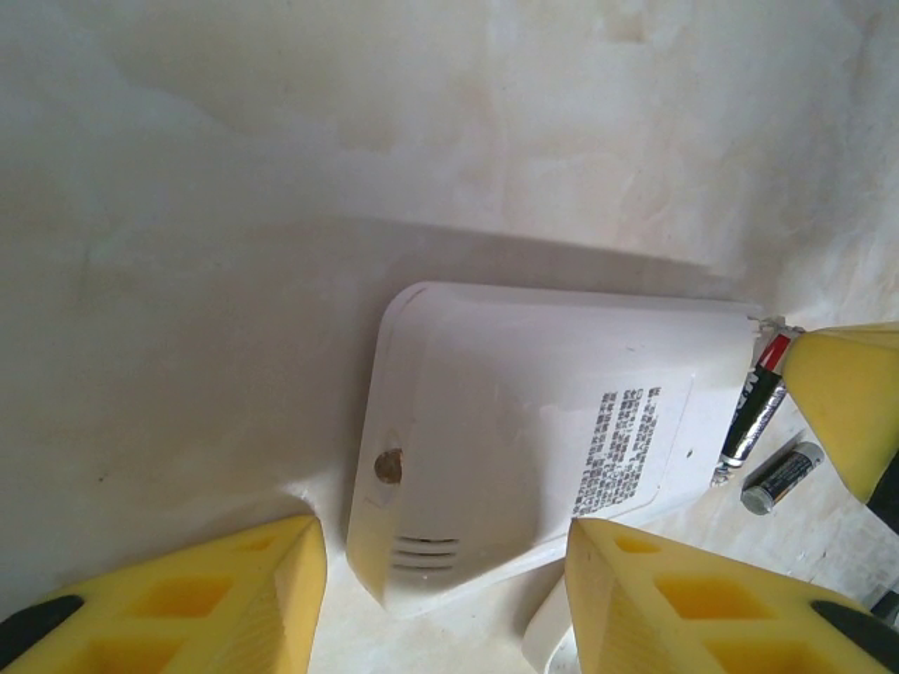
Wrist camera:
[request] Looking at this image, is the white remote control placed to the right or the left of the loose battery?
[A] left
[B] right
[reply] A
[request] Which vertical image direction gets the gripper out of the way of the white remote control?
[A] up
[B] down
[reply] B
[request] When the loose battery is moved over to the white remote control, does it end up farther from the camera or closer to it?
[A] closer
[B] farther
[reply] A
